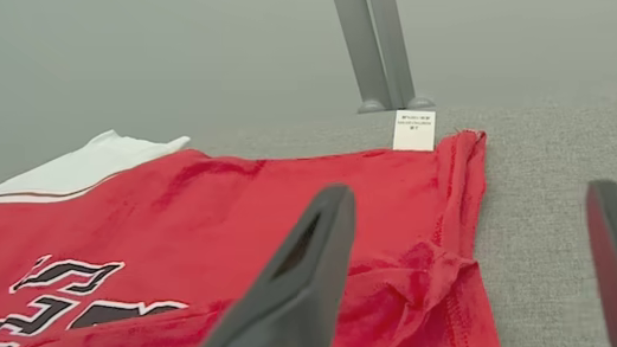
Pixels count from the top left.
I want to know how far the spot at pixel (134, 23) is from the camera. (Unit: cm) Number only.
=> 84.0
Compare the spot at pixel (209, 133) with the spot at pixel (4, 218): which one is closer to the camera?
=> spot at pixel (4, 218)
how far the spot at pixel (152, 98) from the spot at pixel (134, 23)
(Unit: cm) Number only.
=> 11.3
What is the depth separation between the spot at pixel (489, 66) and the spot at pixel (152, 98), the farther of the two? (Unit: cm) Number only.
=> 18.8
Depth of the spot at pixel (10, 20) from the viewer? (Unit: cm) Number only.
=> 89.4
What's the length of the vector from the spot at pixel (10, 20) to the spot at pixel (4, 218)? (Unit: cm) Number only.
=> 55.2
